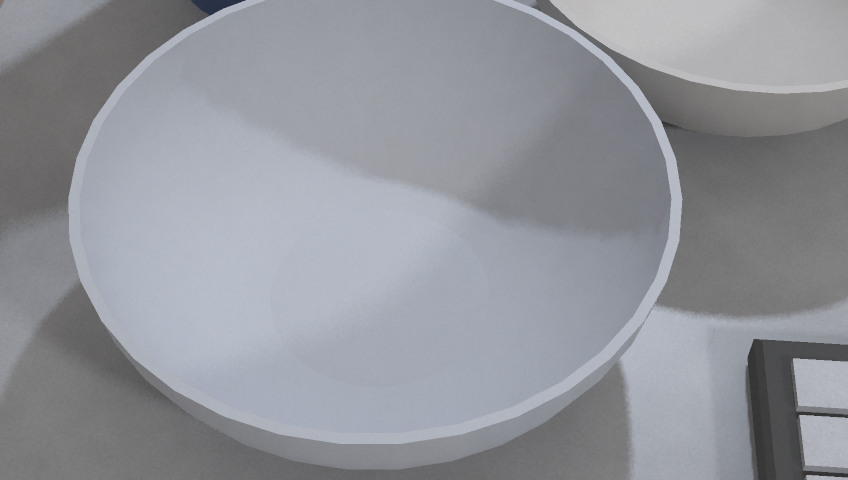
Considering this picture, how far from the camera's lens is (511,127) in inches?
17.49

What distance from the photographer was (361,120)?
0.454m

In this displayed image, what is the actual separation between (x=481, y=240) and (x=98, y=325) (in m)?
0.123

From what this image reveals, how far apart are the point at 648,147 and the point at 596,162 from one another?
0.027m

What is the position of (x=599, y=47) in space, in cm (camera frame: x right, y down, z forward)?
(5.4, -5.9, 42.4)

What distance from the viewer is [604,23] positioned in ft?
1.640

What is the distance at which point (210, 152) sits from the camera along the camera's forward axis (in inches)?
17.16

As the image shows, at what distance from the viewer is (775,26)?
0.503 meters

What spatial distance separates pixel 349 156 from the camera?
0.453 meters

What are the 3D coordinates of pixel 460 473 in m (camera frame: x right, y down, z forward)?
(0.010, 0.067, 0.392)

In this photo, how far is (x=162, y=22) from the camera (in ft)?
1.666

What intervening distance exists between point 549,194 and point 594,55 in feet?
0.156

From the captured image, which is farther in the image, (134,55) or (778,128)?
(134,55)

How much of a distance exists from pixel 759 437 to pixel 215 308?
16.5 cm

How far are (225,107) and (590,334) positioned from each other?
13.8 cm

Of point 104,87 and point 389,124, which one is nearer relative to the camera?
point 389,124

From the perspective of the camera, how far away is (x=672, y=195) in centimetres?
38.0

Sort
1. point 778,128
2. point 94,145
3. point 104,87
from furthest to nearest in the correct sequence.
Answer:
point 104,87 > point 778,128 > point 94,145

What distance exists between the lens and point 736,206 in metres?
0.455

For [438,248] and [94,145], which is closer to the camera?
[94,145]

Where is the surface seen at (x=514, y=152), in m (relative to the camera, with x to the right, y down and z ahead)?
(0.029, -0.028, 0.444)

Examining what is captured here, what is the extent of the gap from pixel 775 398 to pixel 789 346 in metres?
0.019

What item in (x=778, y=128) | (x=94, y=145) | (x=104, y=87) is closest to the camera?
(x=94, y=145)
